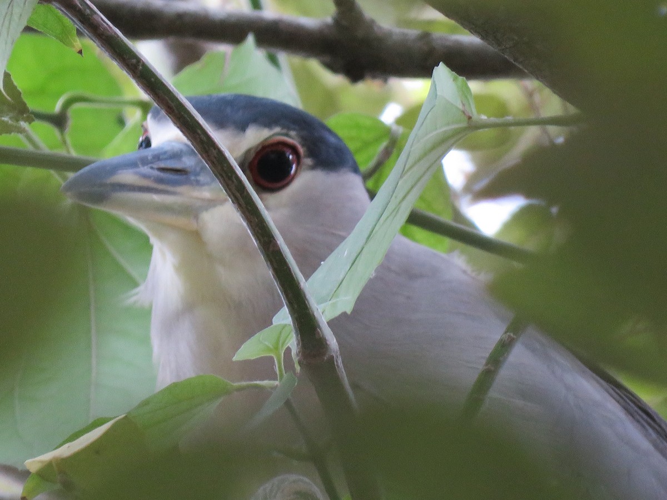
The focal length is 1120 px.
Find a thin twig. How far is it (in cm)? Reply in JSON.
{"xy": [467, 236], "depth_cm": 43.5}
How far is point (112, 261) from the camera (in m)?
0.486
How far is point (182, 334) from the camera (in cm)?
45.1
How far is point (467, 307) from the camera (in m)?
0.452
